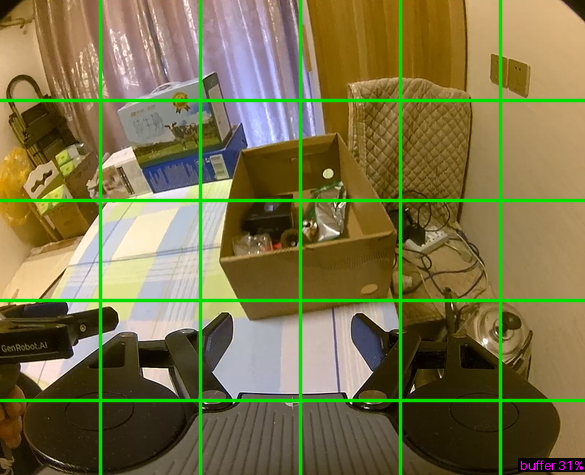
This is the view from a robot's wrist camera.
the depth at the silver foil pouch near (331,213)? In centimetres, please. About 49.7 centimeters
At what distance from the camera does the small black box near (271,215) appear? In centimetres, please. About 44.7 centimeters
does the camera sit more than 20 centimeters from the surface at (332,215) Yes
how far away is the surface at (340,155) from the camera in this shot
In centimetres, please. About 56.1 centimeters
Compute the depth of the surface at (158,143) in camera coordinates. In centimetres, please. About 64.6 centimeters
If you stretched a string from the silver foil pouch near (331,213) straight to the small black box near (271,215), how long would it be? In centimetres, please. About 11.8 centimeters
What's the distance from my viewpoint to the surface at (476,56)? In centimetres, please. About 52.3 centimeters
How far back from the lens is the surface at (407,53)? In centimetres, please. About 60.7 centimeters
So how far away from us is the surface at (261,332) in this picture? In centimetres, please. About 38.5 centimeters
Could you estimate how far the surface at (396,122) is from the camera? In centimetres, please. About 71.8 centimeters
